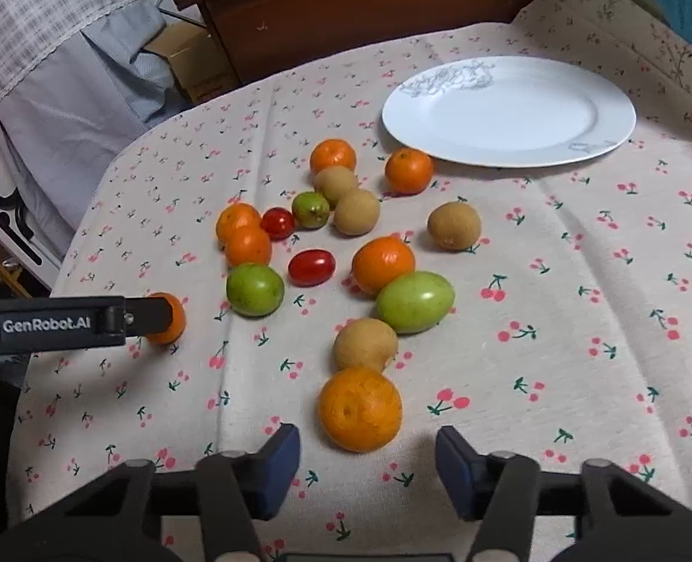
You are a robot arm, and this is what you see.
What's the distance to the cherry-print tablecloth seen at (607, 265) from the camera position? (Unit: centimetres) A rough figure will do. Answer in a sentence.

The cherry-print tablecloth seen at (607, 265) lies at roughly 20 cm from the camera.

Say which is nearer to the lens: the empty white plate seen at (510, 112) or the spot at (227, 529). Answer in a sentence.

Comparing the empty white plate seen at (510, 112) with the spot at (227, 529), the nearer to the camera is the spot at (227, 529).

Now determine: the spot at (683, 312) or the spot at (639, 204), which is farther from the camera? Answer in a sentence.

Of the spot at (683, 312) and the spot at (639, 204), the more remote from the camera is the spot at (639, 204).

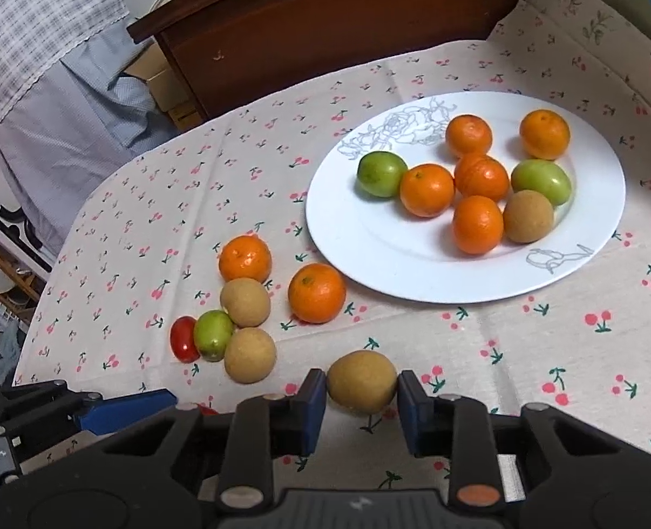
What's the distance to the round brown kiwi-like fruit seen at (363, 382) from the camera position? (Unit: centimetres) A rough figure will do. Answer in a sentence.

The round brown kiwi-like fruit seen at (363, 382) lies at roughly 14 cm from the camera.

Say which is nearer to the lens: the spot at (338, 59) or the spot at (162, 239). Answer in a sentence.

Comparing the spot at (338, 59) with the spot at (162, 239), the nearer to the camera is the spot at (162, 239).

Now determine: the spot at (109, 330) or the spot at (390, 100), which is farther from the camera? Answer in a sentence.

Of the spot at (109, 330) and the spot at (390, 100), the more remote from the camera is the spot at (390, 100).

